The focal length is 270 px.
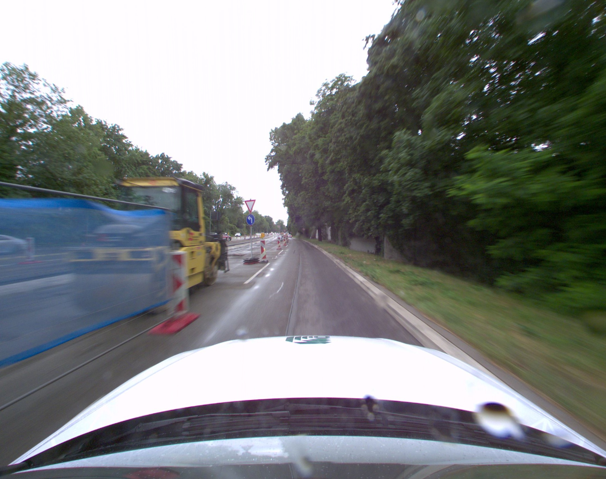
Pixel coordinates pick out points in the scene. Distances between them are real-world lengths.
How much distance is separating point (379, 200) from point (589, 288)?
8436 millimetres

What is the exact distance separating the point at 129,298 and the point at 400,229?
10.5 metres

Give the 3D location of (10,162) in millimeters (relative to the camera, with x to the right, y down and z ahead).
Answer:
(-22601, -5931, 20926)

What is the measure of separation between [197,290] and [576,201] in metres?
8.31

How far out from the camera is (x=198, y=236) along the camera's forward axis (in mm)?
7240

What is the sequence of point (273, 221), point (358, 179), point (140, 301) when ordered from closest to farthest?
1. point (140, 301)
2. point (358, 179)
3. point (273, 221)

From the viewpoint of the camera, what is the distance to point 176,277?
4828 millimetres

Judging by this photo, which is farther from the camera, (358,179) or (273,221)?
(273,221)

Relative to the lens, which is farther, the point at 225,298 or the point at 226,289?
the point at 226,289

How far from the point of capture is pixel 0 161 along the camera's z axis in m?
21.8

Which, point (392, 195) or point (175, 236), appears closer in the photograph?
point (175, 236)

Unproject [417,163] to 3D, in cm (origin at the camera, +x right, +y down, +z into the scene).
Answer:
(373, -245, 865)

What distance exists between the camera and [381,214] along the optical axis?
1225cm

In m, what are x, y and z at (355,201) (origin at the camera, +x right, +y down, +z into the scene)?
(3.27, -2.34, 16.66)

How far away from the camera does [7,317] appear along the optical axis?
7.98ft

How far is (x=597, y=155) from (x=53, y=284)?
321 inches

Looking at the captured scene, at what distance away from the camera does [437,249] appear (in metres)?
14.9

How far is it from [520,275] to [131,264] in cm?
800

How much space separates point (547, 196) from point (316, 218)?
143 ft

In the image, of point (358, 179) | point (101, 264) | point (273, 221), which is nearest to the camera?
point (101, 264)

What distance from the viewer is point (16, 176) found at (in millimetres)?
22121

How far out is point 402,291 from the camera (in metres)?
6.35

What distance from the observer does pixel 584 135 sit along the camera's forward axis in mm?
4579
